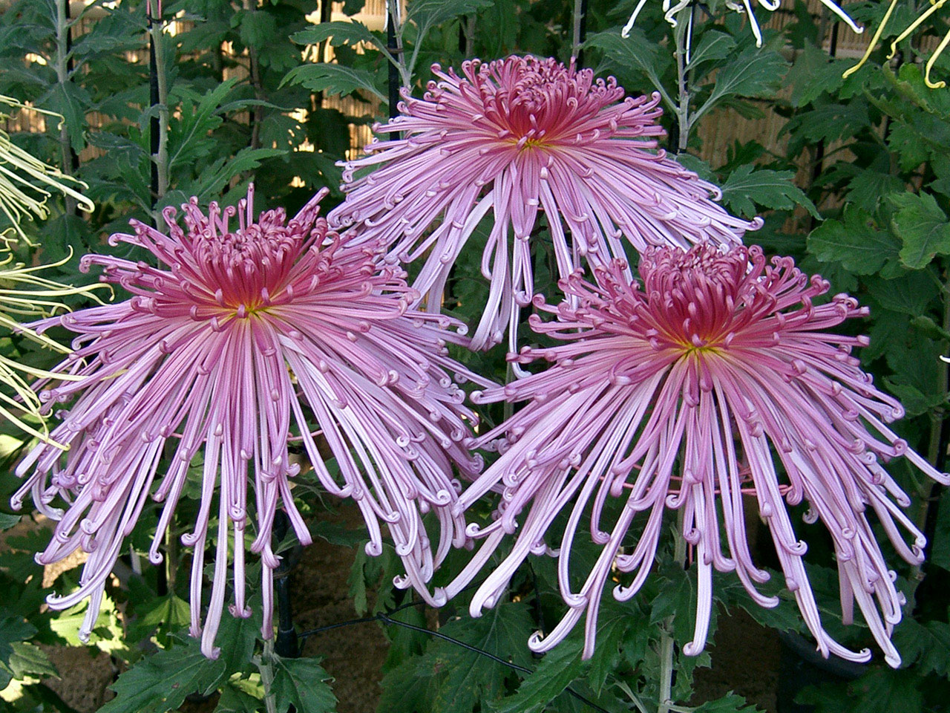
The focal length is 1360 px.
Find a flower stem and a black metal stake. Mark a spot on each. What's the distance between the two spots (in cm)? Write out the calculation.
Flower stem: at (162, 115), depth ≈ 70.5 cm
Black metal stake: at (283, 596), depth ≈ 60.8 cm
Difference across the image ≈ 24.4 cm
Depth difference = 70.5 - 60.8 = 9.7 cm
Straight-line distance = √(difference across the image² + depth difference²) = √(24.4² + 9.7²) = 26.3 cm
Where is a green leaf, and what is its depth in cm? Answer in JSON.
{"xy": [333, 79], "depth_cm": 73.1}
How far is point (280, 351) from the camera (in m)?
0.523
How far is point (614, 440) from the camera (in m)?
0.508
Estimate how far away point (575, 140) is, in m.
0.584
